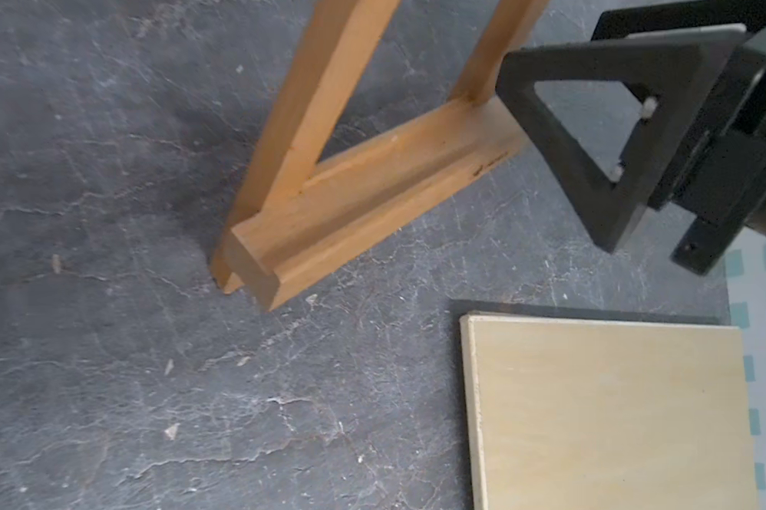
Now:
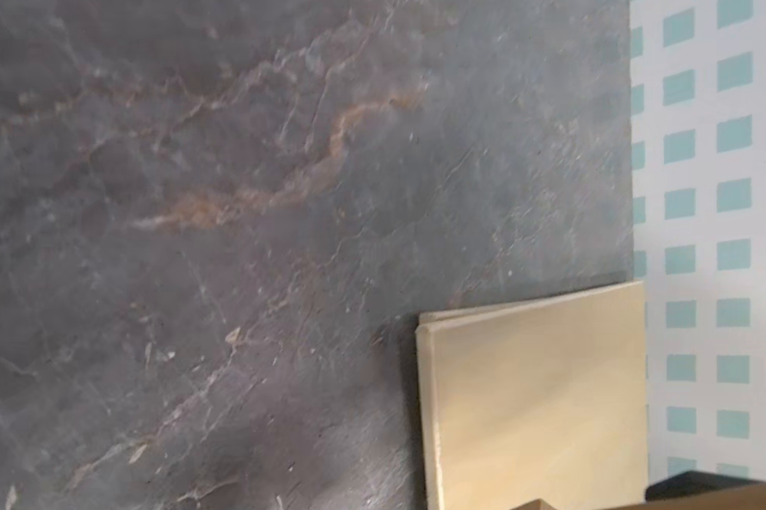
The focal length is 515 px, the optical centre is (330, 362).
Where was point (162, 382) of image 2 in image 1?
[261, 318]
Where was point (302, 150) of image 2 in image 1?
hidden
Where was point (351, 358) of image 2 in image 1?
[404, 334]
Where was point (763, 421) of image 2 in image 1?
out of view
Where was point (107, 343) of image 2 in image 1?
[229, 287]
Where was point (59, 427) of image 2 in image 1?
[198, 331]
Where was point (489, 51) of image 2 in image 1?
hidden
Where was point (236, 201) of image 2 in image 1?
hidden
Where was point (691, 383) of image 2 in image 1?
out of view
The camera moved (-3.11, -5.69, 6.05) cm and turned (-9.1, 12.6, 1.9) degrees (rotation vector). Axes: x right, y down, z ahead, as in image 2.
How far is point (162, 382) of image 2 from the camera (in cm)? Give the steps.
Same point in image 1: (261, 318)
Lens distortion: small
With the camera's turn undone = (261, 318) rotated by (9.1, -12.6, -1.9) degrees = (133, 233)
Shift in y = 233 - 382 = -149 px
Pixels from centre = 233 - 362 = -129 px
Depth = (focal length * move down - pixels from centre * move ahead) / shift = (515 * (-5.69) - (-129) * 6.05) / (-149) = (-2930.35 - (-780.45)) / (-149) = -2149.9 / (-149) = 14.4 cm
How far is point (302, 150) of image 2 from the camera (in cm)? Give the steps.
Same point in image 1: hidden, so can't triangulate
Depth ≈ 18.9 cm
